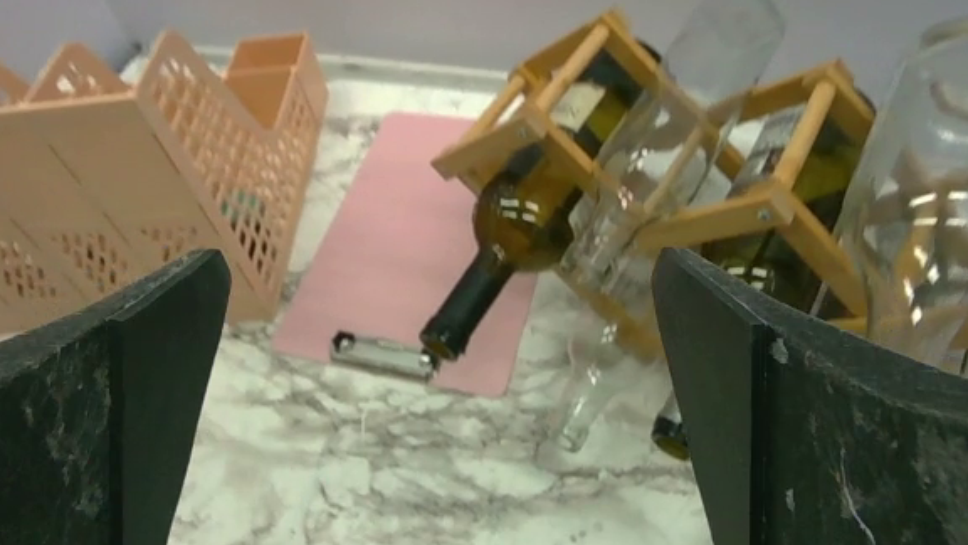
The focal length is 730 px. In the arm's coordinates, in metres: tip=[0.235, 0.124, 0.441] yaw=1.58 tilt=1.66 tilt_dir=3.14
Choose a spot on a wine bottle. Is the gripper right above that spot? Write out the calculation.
Wine bottle: pixel (516, 222)
Spot straight below the gripper: below the picture
Error right in the picture: about -0.001 m
Error up in the picture: about 0.229 m
Picture right, in the arm's axes = (cos(yaw), sin(yaw)) = (cos(1.58), sin(1.58)) = (-0.009, 1.000)
Picture up, in the arm's axes = (-sin(yaw), cos(yaw)) = (-1.000, -0.009)
Move = error right * picture right + error up * picture up = -0.001 * (-0.009, 1.000) + 0.229 * (-1.000, -0.009) = (-0.229, -0.003) m
Goal = tip + move = (0.235, 0.124) + (-0.229, -0.003) = (0.006, 0.121) m
Distance to move = sqrt((-0.229)^2 + (-0.003)^2) = 0.229 m
Lined up (within 0.02 m)? 0.229 >= 0.02, so no
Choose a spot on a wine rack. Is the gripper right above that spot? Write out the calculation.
Wine rack: pixel (733, 216)
Spot straight below the gripper: below the picture
Error right in the picture: about 0.124 m
Error up in the picture: about 0.179 m
Picture right, in the arm's axes = (cos(yaw), sin(yaw)) = (cos(1.58), sin(1.58)) = (-0.009, 1.000)
Picture up, in the arm's axes = (-sin(yaw), cos(yaw)) = (-1.000, -0.009)
Move = error right * picture right + error up * picture up = 0.124 * (-0.009, 1.000) + 0.179 * (-1.000, -0.009) = (-0.180, 0.122) m
Goal = tip + move = (0.235, 0.124) + (-0.180, 0.122) = (0.055, 0.246) m
Distance to move = sqrt((-0.180)^2 + 0.122^2) = 0.217 m
Lined up (within 0.02 m)? 0.217 >= 0.02, so no
